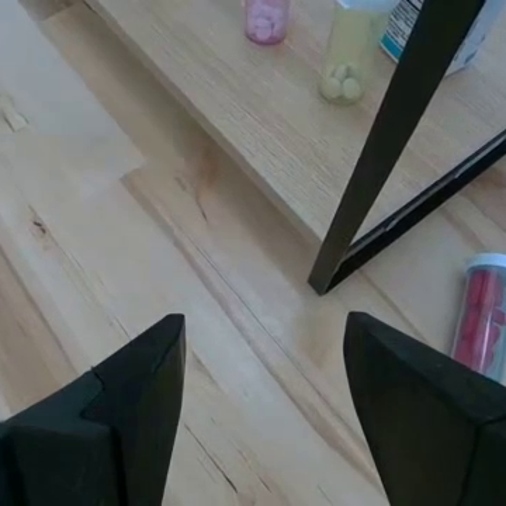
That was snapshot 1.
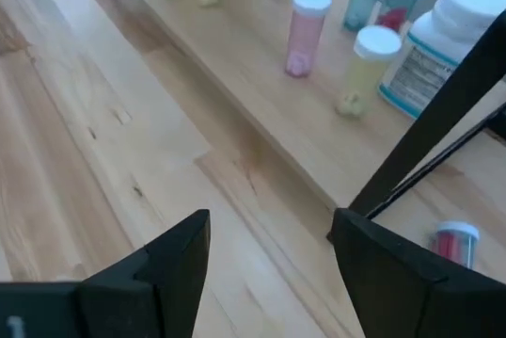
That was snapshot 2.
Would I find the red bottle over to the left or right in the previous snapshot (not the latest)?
right
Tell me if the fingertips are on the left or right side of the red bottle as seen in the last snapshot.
left
